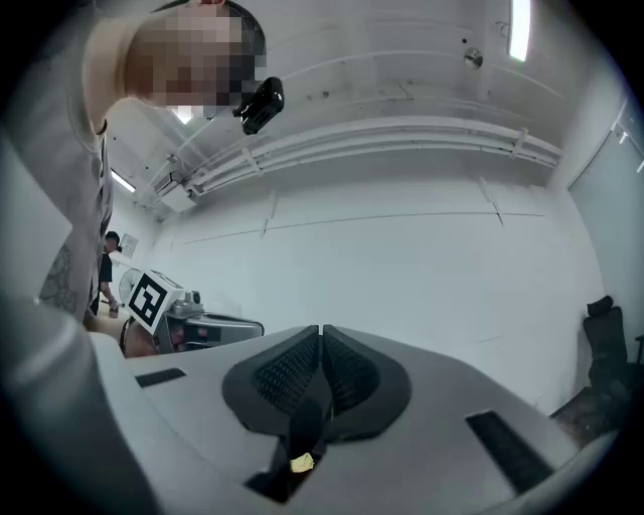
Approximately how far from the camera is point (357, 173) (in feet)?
5.22

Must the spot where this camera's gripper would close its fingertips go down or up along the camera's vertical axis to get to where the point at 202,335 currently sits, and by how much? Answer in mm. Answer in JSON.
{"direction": "down", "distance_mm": 51}

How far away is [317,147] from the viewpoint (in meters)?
1.28

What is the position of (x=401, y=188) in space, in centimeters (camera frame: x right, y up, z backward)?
(78.2, 66.3, -135.0)

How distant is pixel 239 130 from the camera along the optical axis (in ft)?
5.05

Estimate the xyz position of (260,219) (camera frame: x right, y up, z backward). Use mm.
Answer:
(-757, 421, -1715)

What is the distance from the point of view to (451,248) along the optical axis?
1.00m

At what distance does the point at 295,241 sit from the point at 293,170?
118.2cm

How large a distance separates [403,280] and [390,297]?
157 millimetres

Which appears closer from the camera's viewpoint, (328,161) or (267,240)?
(267,240)

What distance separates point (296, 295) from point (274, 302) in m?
0.22

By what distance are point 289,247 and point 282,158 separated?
3.077 ft

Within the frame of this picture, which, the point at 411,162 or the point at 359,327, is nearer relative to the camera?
the point at 359,327

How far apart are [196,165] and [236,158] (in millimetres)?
1418

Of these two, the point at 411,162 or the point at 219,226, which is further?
the point at 219,226

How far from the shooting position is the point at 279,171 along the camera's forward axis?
6.700ft

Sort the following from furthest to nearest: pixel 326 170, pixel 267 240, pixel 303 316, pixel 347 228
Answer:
pixel 326 170, pixel 267 240, pixel 347 228, pixel 303 316

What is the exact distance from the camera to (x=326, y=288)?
118.0 cm

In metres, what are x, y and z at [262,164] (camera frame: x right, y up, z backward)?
(-0.676, 0.998, -1.466)

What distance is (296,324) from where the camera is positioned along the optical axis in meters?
1.13

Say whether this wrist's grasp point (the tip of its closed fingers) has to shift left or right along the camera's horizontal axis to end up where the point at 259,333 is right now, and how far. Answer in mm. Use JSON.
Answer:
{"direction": "left", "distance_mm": 87}

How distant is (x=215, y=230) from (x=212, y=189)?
24.45 inches

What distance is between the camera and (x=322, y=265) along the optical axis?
1267 millimetres

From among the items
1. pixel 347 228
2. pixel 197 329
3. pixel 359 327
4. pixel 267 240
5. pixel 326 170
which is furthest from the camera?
pixel 326 170

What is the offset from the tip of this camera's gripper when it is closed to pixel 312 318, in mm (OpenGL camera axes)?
(-78, -435, -1011)

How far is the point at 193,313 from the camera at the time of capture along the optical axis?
0.597 feet

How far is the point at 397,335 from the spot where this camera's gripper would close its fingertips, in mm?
1073
